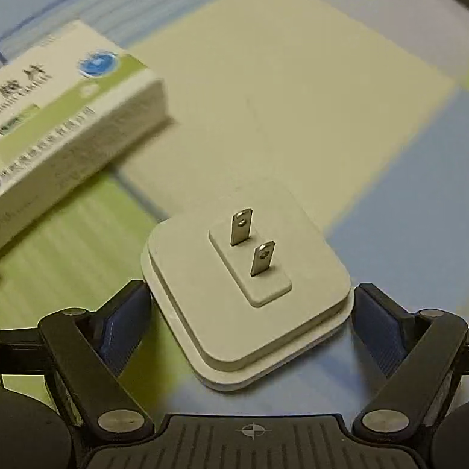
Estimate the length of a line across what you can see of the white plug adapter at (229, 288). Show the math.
Real span: about 5.3 cm
Endpoints: (168, 324), (323, 236)
Apparent span = sqrt((323 - 168)^2 + (324 - 236)^2) = 178 px
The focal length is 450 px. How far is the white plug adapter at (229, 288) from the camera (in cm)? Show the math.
Distance = focal length * real span / apparent span = 450 * 5.3 / 178 = 13.4 cm
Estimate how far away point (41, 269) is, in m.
0.158
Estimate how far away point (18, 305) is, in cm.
14.9
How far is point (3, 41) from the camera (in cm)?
22.3
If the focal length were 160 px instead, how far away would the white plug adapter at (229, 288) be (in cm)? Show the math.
Distance = focal length * real span / apparent span = 160 * 5.3 / 178 = 4.8 cm
